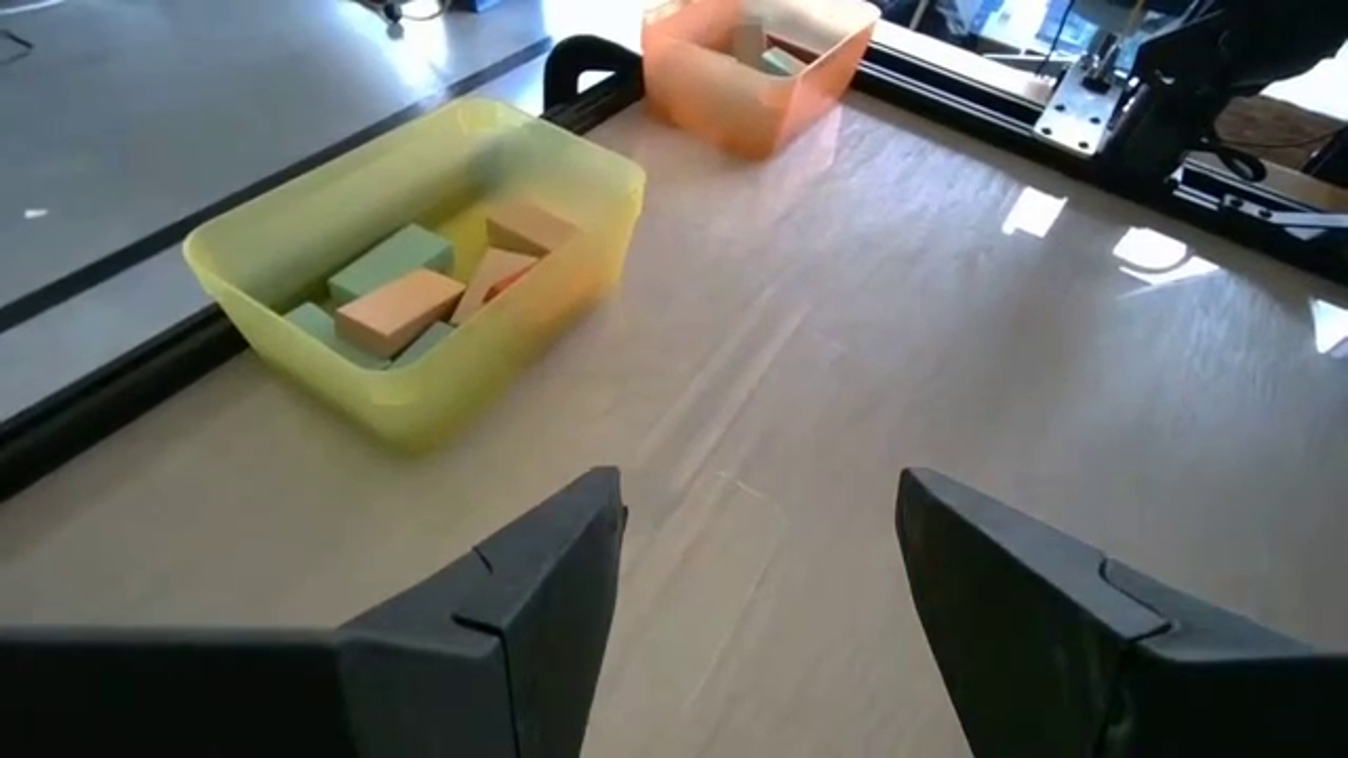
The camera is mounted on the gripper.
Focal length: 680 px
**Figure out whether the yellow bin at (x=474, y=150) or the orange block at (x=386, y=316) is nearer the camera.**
orange block

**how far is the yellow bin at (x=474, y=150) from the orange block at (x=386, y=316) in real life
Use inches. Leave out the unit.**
5.3

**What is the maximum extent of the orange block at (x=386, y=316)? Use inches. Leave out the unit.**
2.4

